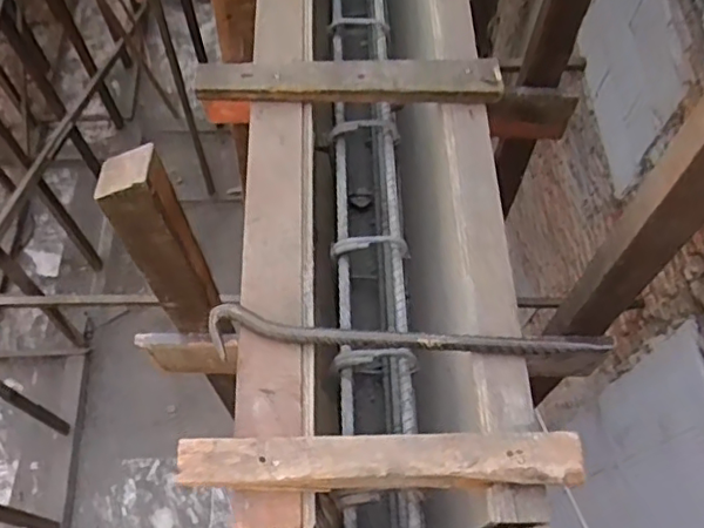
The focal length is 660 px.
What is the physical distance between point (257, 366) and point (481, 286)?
236 millimetres

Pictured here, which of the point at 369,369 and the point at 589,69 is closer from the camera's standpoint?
the point at 369,369

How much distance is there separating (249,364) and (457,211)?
271 mm

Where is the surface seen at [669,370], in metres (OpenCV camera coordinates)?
(1.009, 0.337, 2.100)

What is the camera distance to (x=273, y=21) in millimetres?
825

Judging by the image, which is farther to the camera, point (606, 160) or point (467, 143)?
point (606, 160)

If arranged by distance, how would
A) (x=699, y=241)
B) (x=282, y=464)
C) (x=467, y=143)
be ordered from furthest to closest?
(x=699, y=241) → (x=467, y=143) → (x=282, y=464)

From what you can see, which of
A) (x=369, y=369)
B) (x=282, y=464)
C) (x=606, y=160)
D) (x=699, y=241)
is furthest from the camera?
(x=606, y=160)

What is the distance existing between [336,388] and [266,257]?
0.498 ft

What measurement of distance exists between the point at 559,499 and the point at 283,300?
5.902 ft

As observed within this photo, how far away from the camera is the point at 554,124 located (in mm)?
1362

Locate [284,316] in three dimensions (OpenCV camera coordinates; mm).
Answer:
(-66, 51, 650)

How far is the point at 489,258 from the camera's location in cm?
68.0

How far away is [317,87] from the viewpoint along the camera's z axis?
753mm

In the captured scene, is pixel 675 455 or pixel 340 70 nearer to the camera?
pixel 340 70

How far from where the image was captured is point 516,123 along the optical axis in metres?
1.384

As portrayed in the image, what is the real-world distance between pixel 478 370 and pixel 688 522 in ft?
5.769

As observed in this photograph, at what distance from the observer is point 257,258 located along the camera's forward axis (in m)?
0.681

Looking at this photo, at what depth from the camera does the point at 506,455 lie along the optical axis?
1.869ft

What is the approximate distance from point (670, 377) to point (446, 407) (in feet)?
5.245

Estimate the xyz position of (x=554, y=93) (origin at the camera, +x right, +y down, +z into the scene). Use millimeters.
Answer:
(396, -334, 1293)

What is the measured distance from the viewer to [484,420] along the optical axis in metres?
0.603

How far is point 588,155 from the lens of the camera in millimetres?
2706
